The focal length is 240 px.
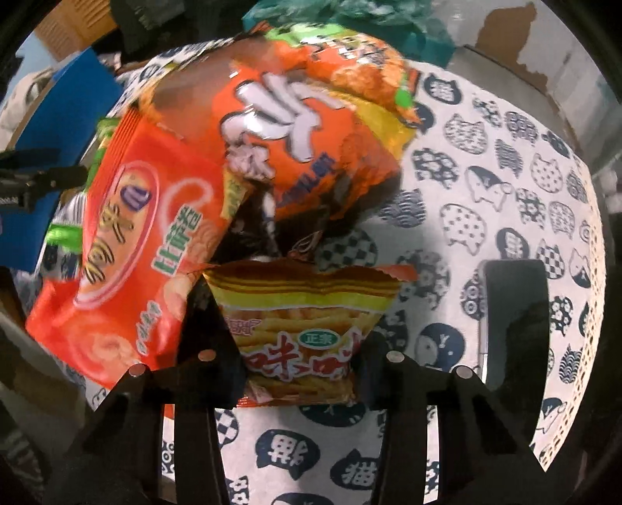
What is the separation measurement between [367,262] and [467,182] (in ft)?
0.355

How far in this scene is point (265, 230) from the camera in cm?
10.9

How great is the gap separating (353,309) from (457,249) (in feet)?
0.374

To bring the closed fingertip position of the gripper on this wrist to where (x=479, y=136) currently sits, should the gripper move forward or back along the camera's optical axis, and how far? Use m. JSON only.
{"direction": "forward", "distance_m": 0.020}

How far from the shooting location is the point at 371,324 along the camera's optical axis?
78 millimetres

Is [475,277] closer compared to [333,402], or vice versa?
[333,402]

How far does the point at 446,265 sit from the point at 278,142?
12.8 cm

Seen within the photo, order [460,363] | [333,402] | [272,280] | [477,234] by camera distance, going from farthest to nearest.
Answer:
1. [477,234]
2. [460,363]
3. [333,402]
4. [272,280]

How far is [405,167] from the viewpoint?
0.526 feet

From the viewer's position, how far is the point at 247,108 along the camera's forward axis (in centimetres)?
8.6

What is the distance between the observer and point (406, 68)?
12.6cm

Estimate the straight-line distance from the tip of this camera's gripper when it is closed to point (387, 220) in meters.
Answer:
0.085

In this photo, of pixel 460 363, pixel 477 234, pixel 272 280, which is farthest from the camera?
pixel 477 234

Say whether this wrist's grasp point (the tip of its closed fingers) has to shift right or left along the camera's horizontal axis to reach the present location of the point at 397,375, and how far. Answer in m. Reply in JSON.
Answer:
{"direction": "right", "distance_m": 0.031}

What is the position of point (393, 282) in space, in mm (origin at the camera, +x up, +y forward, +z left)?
(-10, 72, -29)

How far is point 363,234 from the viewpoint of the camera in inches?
6.00

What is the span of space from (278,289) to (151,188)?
0.262 feet

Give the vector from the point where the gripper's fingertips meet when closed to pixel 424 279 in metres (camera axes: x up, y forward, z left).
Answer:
(0.019, 0.010, -0.078)

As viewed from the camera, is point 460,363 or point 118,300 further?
point 460,363

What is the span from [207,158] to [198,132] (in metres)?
0.017

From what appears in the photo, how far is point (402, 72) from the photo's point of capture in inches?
4.90

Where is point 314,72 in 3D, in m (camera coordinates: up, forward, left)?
(0.130, 0.139, -0.010)

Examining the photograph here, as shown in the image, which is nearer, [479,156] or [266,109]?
[266,109]

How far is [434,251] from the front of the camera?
0.143 meters

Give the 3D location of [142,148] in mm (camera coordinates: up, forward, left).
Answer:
(55, 99, 85)

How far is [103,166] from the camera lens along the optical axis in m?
0.092

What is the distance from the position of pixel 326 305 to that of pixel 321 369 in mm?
31
